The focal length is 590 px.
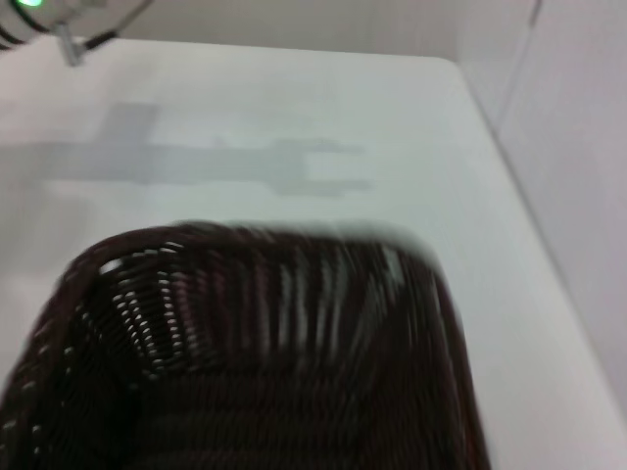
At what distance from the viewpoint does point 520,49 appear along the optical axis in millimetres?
573

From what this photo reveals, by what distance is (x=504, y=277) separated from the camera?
19.16 inches

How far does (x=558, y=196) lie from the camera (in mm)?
491

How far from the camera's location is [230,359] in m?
0.39

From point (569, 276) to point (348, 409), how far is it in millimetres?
218

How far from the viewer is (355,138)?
61.9 cm

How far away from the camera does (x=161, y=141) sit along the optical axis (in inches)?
23.21

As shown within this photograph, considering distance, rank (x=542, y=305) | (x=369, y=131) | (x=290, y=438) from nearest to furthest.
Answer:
(x=290, y=438) < (x=542, y=305) < (x=369, y=131)

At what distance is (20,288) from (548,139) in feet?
1.44

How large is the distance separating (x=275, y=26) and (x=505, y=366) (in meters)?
0.58

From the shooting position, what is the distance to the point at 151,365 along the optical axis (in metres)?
0.38

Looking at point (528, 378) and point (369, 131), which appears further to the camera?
point (369, 131)

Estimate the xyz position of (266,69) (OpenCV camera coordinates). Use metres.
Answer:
(-0.065, -0.203, 0.722)

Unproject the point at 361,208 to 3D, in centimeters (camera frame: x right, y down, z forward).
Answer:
(3.8, -2.6, 53.6)

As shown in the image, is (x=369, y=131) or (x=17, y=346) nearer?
(x=17, y=346)

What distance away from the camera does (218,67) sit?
71.9cm

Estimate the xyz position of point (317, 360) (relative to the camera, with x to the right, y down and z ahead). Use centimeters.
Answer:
(-0.1, 8.3, 39.3)

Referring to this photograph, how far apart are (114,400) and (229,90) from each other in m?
0.42

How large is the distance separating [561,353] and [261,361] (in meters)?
0.22

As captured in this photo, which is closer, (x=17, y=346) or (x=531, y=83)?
(x=17, y=346)

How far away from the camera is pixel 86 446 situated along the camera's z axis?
1.037 ft

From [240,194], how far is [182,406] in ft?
0.73

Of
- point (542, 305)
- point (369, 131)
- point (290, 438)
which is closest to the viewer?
point (290, 438)
